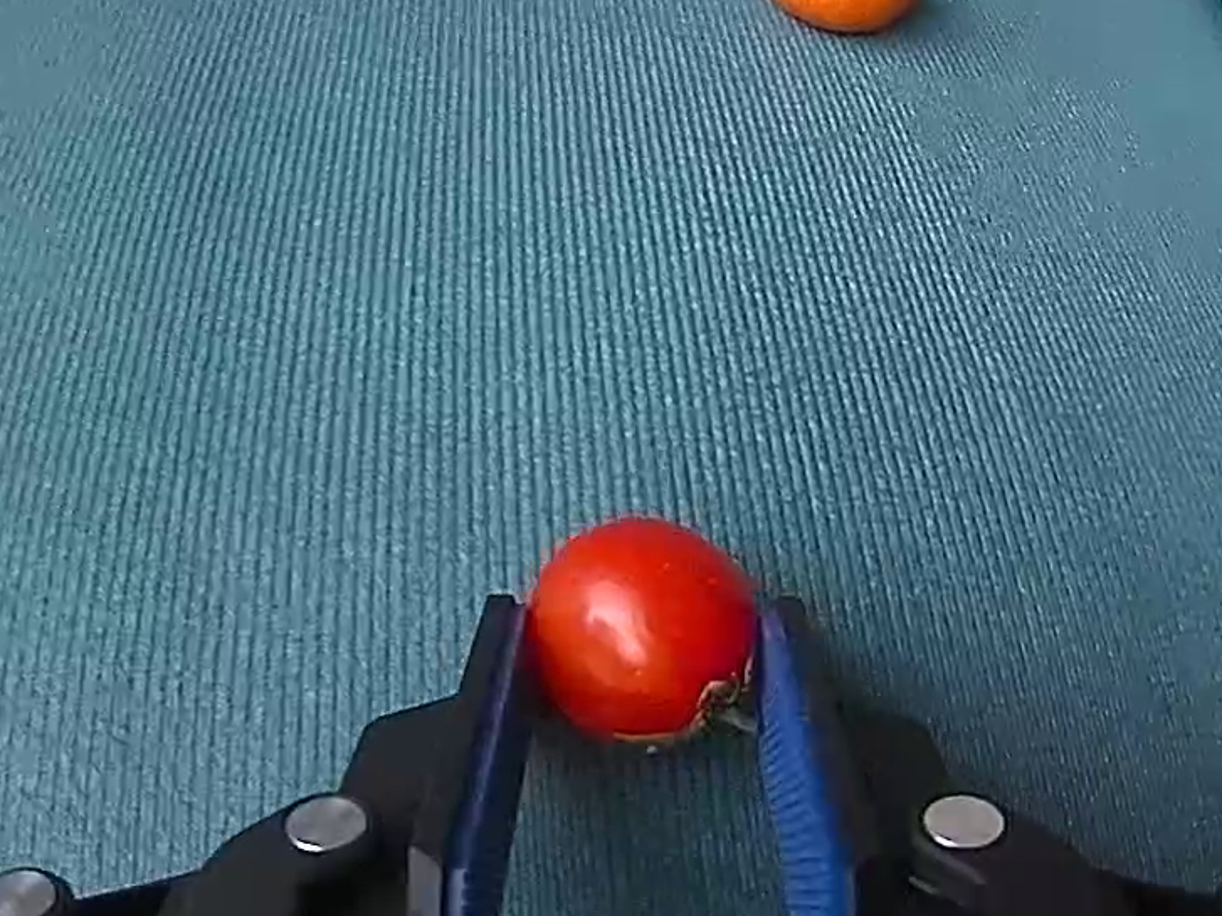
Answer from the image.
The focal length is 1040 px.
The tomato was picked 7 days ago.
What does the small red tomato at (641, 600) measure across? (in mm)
It measures about 27 millimeters.
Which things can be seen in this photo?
A small red tomato, part of an orange round object, a ribbed teal surface and the gripper's jaws are in view.
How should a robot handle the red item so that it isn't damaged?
Grip it gently with light, even pressure so that its skin doesn't split.
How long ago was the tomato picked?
7 days ago
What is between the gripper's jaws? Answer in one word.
Tomato
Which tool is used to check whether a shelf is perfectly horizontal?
A spirit level
